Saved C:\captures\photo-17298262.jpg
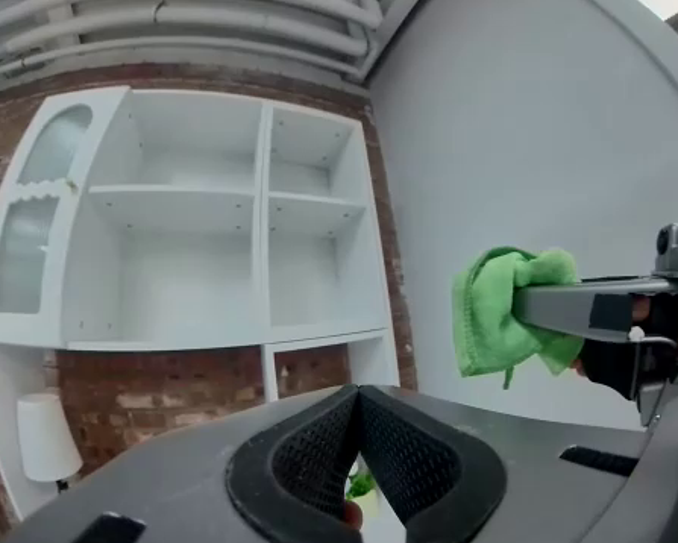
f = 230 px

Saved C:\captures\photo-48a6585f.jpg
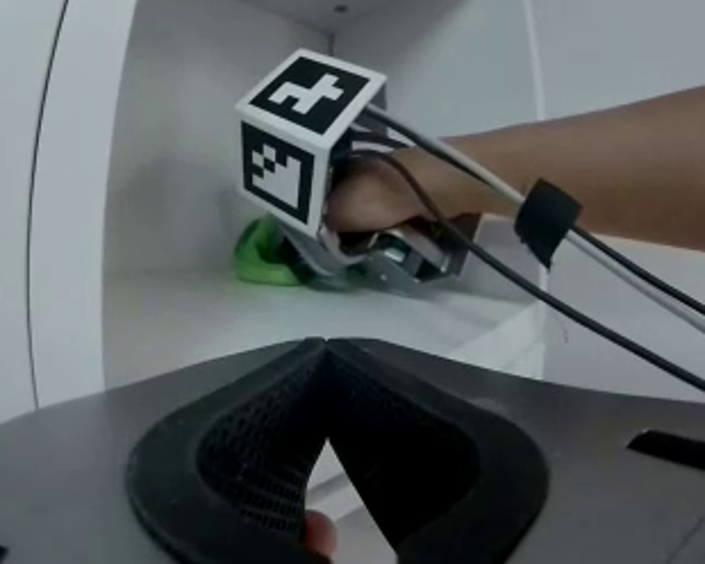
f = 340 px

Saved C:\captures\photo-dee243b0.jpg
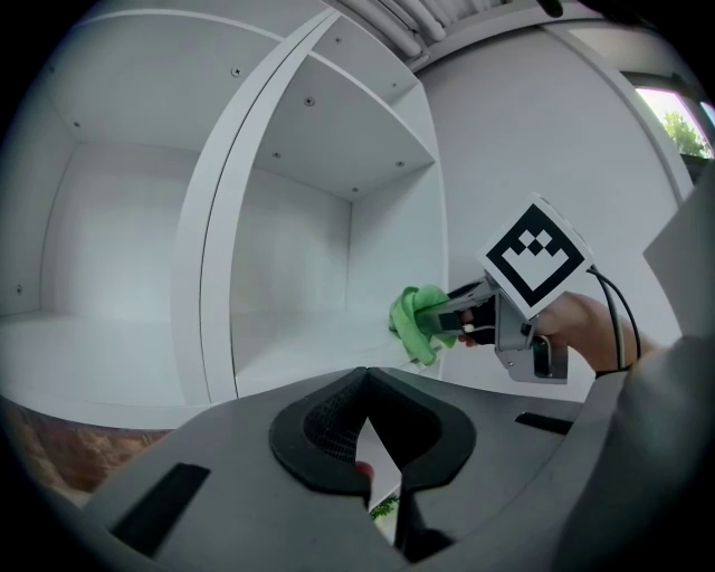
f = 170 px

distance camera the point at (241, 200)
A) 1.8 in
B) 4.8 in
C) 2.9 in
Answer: C)
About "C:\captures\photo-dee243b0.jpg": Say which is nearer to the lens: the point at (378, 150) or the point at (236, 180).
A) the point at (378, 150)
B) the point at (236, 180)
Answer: B)
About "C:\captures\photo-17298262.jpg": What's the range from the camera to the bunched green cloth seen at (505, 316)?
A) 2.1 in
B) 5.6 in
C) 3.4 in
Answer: B)
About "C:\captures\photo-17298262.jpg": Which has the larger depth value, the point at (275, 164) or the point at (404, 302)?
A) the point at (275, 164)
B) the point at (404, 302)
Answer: B)
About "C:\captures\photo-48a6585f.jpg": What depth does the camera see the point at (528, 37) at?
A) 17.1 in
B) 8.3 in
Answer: B)
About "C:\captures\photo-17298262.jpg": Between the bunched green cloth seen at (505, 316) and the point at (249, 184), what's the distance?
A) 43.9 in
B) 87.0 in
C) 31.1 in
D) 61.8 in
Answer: C)
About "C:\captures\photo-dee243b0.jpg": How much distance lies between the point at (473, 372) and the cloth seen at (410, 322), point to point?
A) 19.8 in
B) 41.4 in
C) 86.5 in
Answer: A)
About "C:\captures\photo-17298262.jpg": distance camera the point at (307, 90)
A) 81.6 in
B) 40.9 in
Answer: B)
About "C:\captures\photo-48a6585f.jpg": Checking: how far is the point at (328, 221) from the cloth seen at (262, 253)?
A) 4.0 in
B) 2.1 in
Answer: A)
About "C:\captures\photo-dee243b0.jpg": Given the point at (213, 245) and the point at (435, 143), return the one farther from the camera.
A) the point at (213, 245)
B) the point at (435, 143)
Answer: B)
